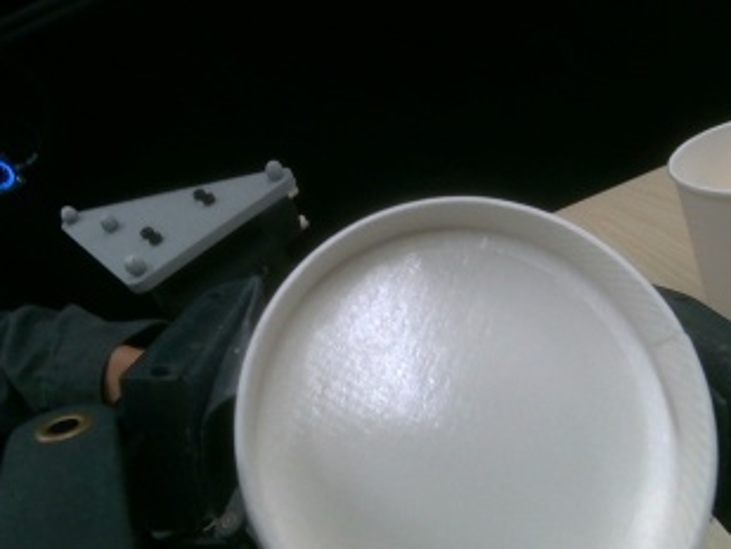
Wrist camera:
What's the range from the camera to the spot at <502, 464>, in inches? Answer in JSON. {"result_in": 2.9}
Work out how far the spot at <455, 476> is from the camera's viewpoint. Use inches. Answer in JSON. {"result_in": 2.9}
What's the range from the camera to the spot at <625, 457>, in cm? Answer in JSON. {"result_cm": 7.3}
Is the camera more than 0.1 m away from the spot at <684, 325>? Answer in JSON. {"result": false}
